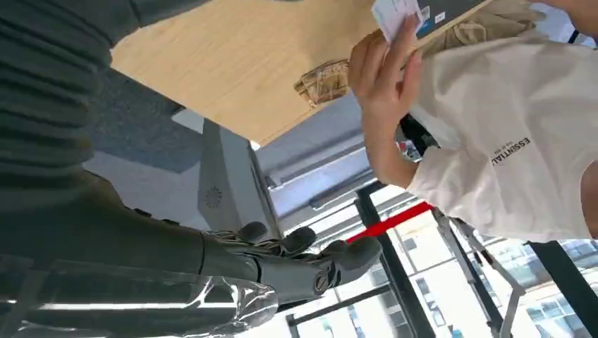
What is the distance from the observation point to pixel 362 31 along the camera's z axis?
0.446 m

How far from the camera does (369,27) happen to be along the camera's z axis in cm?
44.4

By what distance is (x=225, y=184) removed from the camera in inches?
46.15

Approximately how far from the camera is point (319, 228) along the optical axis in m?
3.362
